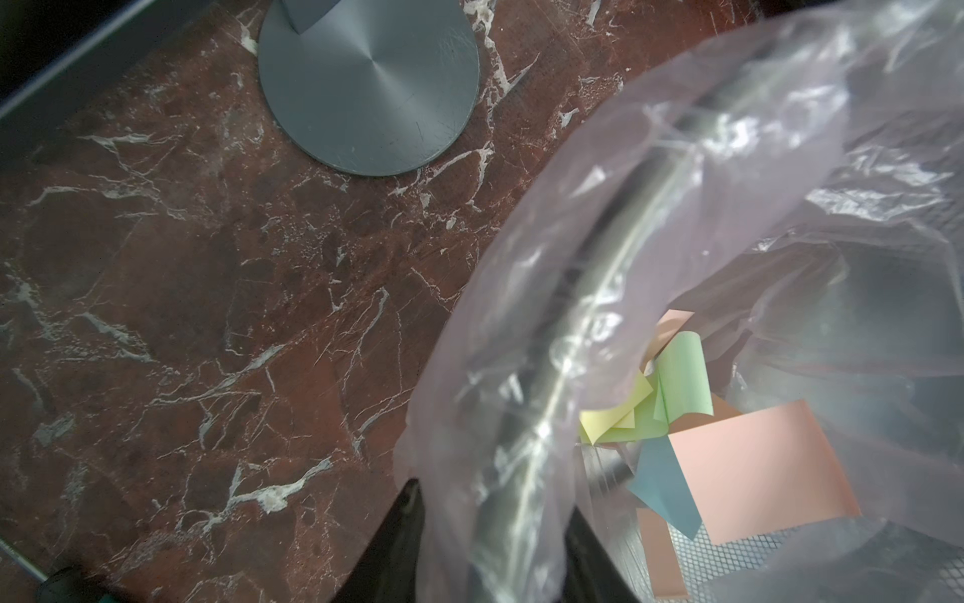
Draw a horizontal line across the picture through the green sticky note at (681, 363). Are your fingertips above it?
no
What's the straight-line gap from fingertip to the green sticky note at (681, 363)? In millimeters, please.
195 mm
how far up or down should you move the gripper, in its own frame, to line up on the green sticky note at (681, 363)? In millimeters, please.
54 mm down
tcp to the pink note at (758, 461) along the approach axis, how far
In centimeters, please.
6.5 cm
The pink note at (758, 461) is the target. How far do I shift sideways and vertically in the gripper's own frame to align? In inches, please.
6.0 in right / 2.8 in down
